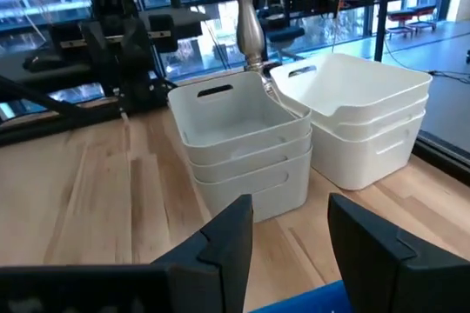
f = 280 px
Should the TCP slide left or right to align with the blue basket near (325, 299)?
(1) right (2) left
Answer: 1
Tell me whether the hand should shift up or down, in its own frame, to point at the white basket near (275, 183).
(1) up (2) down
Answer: 2
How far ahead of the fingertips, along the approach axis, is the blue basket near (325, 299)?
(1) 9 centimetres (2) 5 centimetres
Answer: 2
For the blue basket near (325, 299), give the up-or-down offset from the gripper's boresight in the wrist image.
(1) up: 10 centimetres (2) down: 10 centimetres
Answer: 2
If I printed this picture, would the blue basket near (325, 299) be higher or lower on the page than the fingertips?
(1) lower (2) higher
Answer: 1
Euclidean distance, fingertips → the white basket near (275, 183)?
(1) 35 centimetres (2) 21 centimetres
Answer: 2
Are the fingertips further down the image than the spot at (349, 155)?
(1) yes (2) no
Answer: 1
